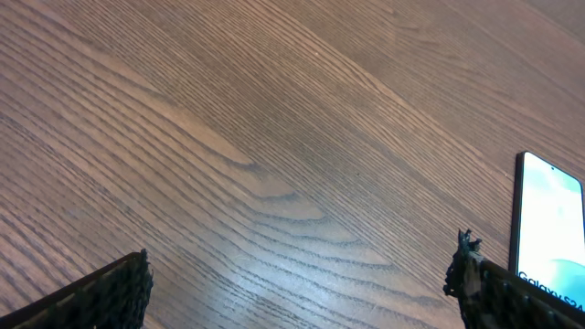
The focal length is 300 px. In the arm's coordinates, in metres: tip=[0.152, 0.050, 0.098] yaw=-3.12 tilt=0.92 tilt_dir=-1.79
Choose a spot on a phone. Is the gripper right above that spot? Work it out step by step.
Phone: at (547, 241)
Spot straight below the gripper: (240, 285)
Offset right in the image ≈ 0.282 m
Offset up in the image ≈ 0.041 m
Image right, in the arm's axes = (cos(yaw), sin(yaw)) = (cos(-3.12), sin(-3.12)) = (-1.000, -0.022)
Image up, in the arm's axes = (-sin(yaw), cos(yaw)) = (0.022, -1.000)
Move = offset right · image right + offset up · image up = 0.282 · (-1.000, -0.022) + 0.041 · (0.022, -1.000) = (-0.281, -0.047) m
Goal = tip + move = (0.152, 0.050) + (-0.281, -0.047) = (-0.129, 0.003) m
Distance to move = √((-0.281)² + (-0.047)²) = 0.285 m
Lined up (within 0.02 m)? 0.285 ≥ 0.02, so no
